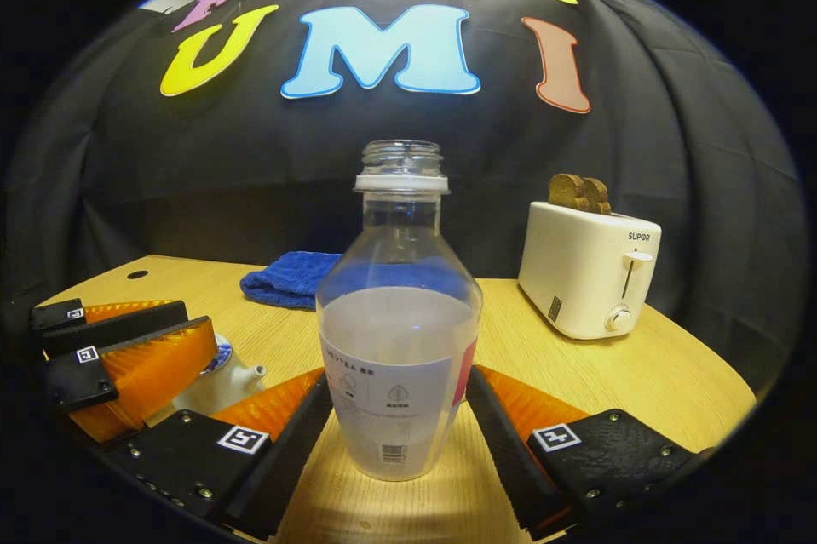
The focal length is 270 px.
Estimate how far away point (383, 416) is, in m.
0.087
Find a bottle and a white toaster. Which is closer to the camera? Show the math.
Bottle: at (399, 290), depth ~ 8.5 cm
White toaster: at (591, 250), depth ~ 21.6 cm
Depths: 8.5 < 21.6
Closer: bottle
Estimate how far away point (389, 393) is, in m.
0.083
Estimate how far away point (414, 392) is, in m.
0.084
